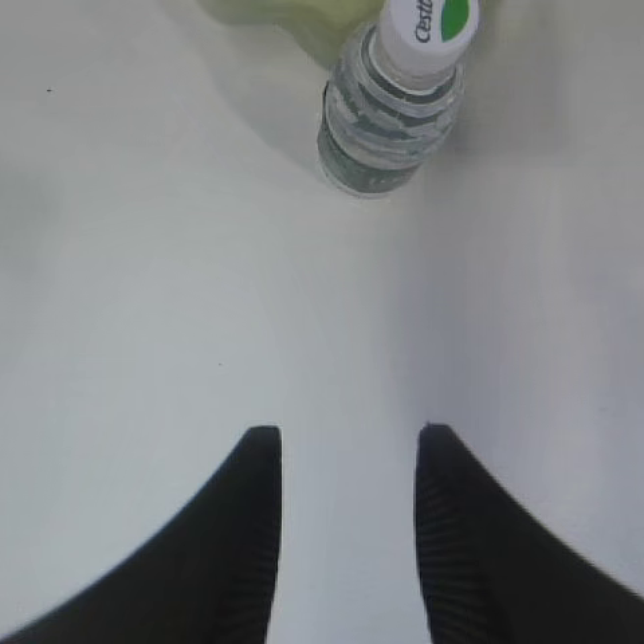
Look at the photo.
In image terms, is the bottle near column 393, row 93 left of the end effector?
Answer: no
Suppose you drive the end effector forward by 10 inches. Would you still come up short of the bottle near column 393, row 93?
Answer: no
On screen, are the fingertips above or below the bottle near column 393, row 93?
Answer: below
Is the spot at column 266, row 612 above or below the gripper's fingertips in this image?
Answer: below
